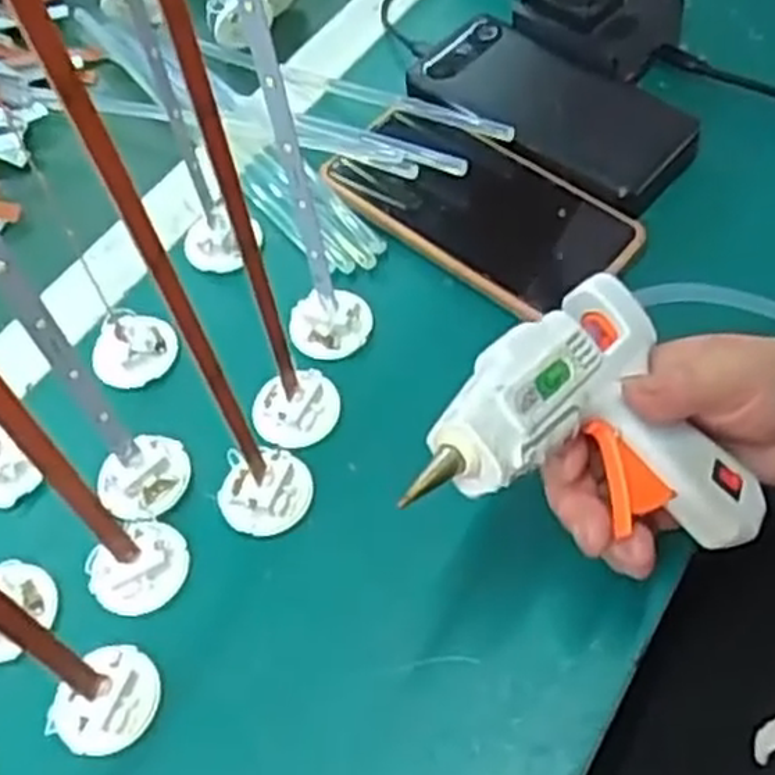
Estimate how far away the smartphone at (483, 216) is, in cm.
50.9
